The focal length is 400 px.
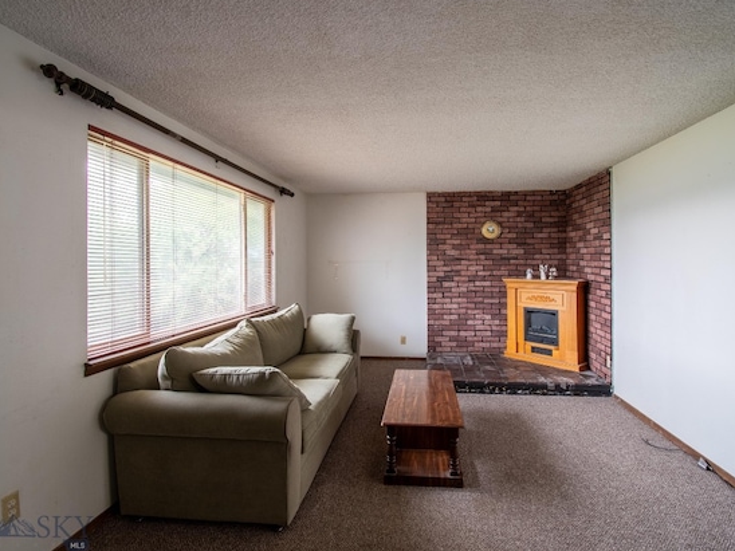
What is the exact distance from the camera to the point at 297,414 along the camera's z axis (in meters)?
2.02

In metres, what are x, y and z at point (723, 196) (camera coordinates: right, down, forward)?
(2.23, -0.50, 2.57)

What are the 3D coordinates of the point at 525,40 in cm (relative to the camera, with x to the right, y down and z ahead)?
(68, -101, 175)

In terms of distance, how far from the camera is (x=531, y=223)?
535 centimetres

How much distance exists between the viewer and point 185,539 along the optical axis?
1.92 m

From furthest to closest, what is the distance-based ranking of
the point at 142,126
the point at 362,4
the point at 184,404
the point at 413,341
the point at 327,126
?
the point at 413,341 > the point at 327,126 > the point at 142,126 > the point at 184,404 > the point at 362,4

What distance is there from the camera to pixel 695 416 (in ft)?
9.26

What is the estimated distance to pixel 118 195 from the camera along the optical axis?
88.5 inches

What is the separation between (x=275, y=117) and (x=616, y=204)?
336 centimetres

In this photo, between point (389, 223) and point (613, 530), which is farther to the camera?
point (389, 223)

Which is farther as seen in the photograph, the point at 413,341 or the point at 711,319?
the point at 413,341

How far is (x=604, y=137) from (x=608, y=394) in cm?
252

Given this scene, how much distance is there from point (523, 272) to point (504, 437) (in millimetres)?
2811

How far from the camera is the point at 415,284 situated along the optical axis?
5506mm

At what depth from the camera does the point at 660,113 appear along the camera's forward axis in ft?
8.57

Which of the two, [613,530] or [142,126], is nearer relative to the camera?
[613,530]

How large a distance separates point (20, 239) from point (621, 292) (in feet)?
14.8

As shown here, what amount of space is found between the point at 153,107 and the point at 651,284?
396 cm

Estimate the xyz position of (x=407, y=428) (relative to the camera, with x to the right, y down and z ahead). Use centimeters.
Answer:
(26, 100, 263)

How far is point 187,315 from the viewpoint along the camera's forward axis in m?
2.91

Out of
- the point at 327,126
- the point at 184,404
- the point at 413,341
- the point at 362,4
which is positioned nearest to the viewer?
the point at 362,4

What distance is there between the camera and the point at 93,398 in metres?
1.99

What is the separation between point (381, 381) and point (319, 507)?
2.41 meters
